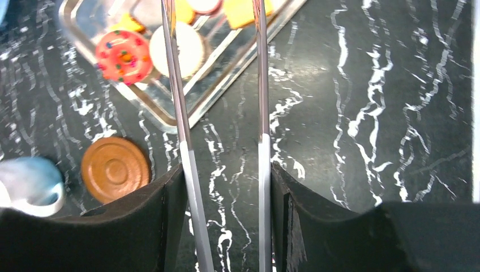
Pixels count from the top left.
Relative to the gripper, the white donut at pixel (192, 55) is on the left.
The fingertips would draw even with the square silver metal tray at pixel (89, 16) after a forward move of 0.28 m.
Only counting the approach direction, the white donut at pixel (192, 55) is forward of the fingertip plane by 0.19 m.
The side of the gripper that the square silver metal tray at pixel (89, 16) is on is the left.
